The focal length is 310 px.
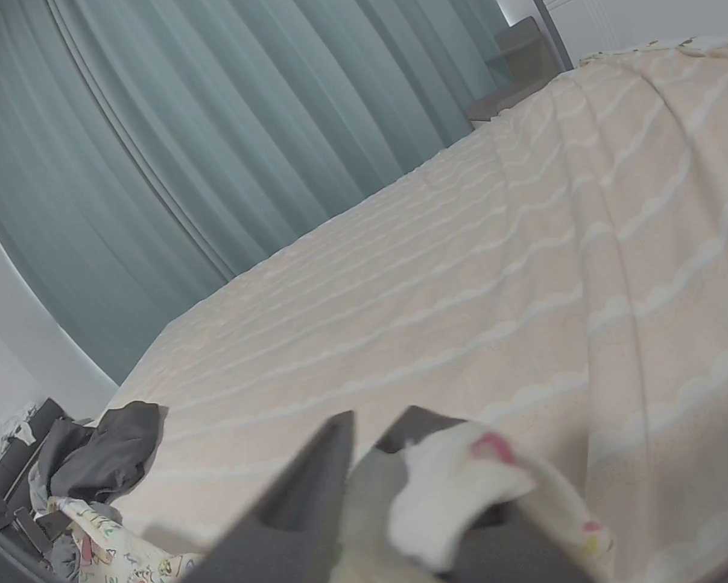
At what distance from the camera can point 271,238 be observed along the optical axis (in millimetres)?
1461

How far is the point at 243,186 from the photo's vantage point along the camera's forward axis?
1328 mm

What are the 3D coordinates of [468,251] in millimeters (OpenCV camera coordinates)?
(141, -52, 402)

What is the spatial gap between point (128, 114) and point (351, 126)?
108.3cm

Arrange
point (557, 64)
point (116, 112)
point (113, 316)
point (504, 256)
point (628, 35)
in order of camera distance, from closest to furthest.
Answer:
point (504, 256)
point (628, 35)
point (557, 64)
point (116, 112)
point (113, 316)

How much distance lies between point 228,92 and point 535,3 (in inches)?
48.70

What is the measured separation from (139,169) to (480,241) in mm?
1615

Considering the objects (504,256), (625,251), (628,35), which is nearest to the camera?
(625,251)

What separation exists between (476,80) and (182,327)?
5.217ft

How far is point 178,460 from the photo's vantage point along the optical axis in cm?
40.9

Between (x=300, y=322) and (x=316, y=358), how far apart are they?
13.6cm

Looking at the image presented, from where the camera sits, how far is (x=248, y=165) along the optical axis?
127.4 centimetres

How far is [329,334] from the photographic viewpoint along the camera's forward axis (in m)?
0.45

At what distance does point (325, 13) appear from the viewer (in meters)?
0.94

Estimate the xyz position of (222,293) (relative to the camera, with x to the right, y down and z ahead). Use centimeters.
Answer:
(-53.9, 1.5, 114.3)

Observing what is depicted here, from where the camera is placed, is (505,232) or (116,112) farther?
(116,112)

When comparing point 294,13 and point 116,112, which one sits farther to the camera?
point 116,112

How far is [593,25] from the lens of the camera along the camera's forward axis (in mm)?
527

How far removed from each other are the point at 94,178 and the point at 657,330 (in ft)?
6.82

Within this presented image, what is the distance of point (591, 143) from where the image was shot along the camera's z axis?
299 mm

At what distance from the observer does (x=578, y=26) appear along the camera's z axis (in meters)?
0.58

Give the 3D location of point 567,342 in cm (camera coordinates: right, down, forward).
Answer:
(15.7, 4.3, 21.6)
